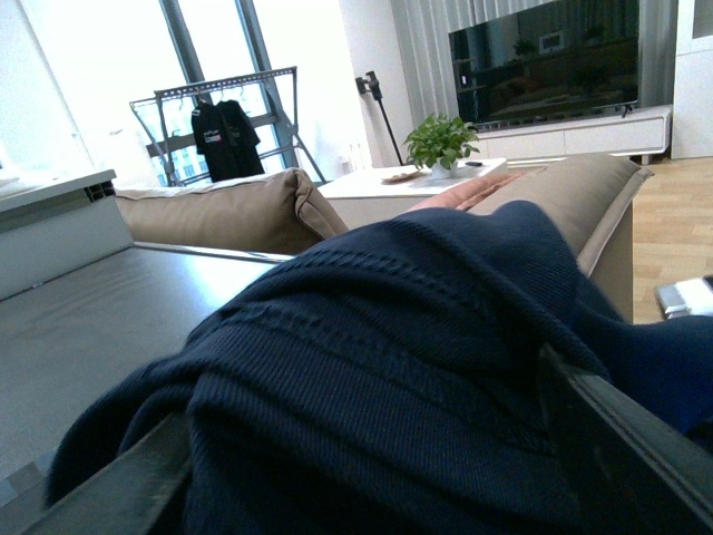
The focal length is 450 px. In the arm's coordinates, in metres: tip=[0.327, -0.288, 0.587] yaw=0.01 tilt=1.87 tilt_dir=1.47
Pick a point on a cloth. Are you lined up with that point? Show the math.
Cloth: pixel (358, 395)
Going straight down, the gripper lands at: (401, 354)
Gap right in the image: about -0.009 m
Gap up in the image: about -0.025 m
Image right, in the arm's axes = (cos(yaw), sin(yaw)) = (cos(0.01), sin(0.01)) = (1.000, 0.010)
Image up, in the arm's axes = (-sin(yaw), cos(yaw)) = (-0.010, 1.000)
Move = gap right * image right + gap up * image up = -0.009 * (1.000, 0.010) + (-0.025) * (-0.010, 1.000) = (-0.009, -0.025) m
New position = tip + move = (0.327, -0.288) + (-0.009, -0.025) = (0.318, -0.313) m
Distance to move = sqrt((-0.009)^2 + (-0.025)^2) = 0.027 m
Lined up (within 0.02 m)? 0.027 >= 0.02, so no
